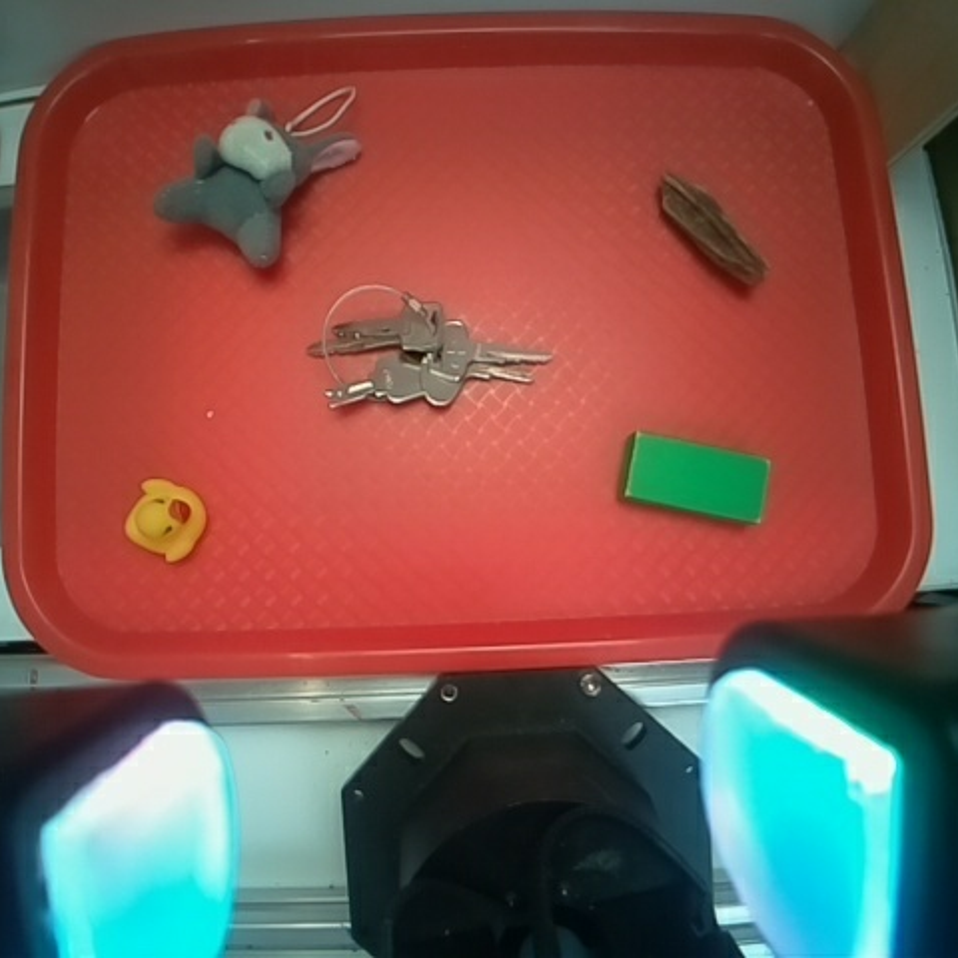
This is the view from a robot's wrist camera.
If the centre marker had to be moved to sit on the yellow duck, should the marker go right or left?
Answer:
Left
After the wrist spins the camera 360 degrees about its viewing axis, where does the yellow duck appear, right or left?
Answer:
Left
